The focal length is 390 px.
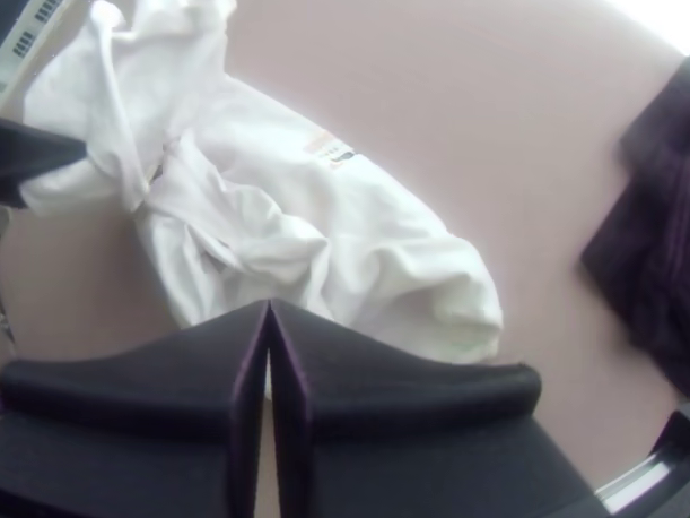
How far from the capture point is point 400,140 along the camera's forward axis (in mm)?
279

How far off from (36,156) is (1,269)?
46.0 centimetres

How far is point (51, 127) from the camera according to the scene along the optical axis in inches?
7.13

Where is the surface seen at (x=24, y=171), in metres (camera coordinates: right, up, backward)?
(-0.193, 0.048, -0.172)

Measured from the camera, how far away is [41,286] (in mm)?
397

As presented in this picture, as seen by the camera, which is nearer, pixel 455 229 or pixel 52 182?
pixel 52 182

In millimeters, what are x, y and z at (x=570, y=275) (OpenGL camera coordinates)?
(156, -16, -233)

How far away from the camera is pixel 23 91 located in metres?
0.501

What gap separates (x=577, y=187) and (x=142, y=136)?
0.931 feet

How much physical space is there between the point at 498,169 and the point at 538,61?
0.322 feet

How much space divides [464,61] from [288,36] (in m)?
0.167

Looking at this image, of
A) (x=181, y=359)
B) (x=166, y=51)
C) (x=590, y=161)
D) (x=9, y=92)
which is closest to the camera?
(x=181, y=359)

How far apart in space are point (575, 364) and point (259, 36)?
0.392 metres

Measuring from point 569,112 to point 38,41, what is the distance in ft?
2.982

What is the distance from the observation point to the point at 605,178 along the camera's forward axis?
0.229 metres

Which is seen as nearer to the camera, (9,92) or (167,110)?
(167,110)

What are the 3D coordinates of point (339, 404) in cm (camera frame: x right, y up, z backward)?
(0.0, -1.7, -4.3)

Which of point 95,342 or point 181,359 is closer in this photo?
point 181,359

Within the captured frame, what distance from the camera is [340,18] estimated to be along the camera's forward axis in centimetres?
30.4

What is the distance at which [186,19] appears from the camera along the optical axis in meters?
0.177

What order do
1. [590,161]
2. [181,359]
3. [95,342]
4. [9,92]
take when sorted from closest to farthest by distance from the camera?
[181,359], [590,161], [95,342], [9,92]

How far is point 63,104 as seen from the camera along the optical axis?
0.585 ft

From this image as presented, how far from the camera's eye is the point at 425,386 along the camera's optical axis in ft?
0.150
